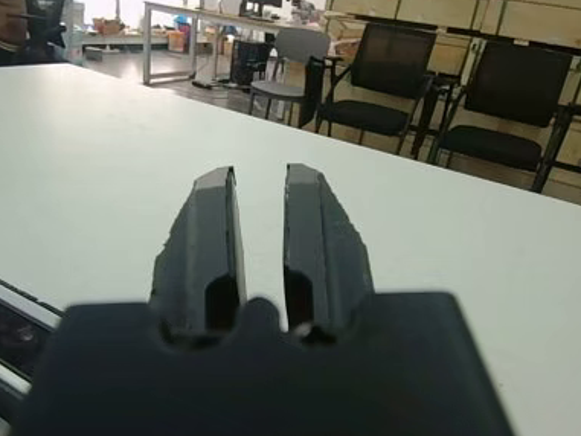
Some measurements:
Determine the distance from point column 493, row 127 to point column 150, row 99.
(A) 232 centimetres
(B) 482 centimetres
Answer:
(A) 232 centimetres
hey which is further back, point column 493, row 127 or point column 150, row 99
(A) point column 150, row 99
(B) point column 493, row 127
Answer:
(B) point column 493, row 127
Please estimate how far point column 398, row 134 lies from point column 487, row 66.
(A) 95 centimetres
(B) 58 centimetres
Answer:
(B) 58 centimetres
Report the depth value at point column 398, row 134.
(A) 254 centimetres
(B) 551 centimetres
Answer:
(A) 254 centimetres
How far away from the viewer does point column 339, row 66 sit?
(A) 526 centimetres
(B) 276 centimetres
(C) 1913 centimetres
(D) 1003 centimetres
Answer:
(B) 276 centimetres
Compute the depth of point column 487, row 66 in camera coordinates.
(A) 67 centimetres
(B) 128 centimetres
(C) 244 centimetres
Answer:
(C) 244 centimetres
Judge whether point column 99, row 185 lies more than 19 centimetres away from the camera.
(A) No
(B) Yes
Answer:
(B) Yes
